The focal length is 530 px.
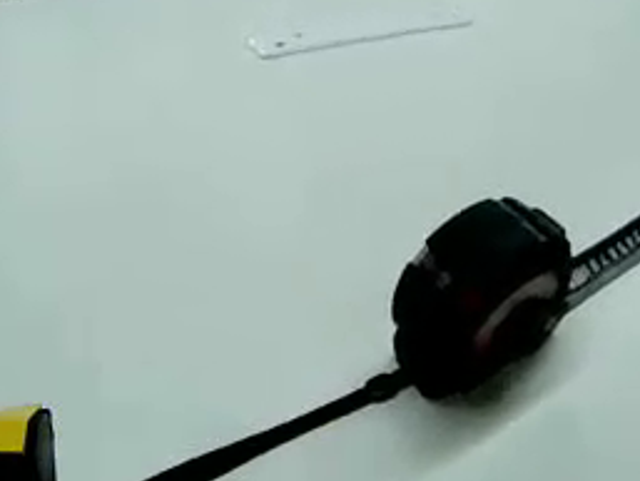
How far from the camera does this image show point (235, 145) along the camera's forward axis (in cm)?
41.1

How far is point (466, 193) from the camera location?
1.193ft

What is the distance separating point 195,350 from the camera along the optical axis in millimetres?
269

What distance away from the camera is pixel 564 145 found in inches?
16.12

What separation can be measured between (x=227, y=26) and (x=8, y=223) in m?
0.40

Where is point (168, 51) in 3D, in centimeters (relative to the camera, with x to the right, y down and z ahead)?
(-17.9, -20.8, 56.0)

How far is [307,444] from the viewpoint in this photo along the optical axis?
0.23m

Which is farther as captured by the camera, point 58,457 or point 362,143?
point 362,143

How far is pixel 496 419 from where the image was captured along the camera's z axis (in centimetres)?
23.4

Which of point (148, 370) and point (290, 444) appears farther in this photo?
point (148, 370)

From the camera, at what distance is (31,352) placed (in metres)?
0.26

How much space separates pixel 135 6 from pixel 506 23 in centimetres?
53.9

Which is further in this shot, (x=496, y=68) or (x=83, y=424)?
(x=496, y=68)

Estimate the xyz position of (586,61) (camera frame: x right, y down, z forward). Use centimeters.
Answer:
(32.1, -21.2, 55.4)

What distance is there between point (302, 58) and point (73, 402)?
16.59 inches

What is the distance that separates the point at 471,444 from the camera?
22.5 centimetres

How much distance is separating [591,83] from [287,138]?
0.35 m

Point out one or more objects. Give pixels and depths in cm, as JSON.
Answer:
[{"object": "tape measure", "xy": [481, 290], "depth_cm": 20.0}]
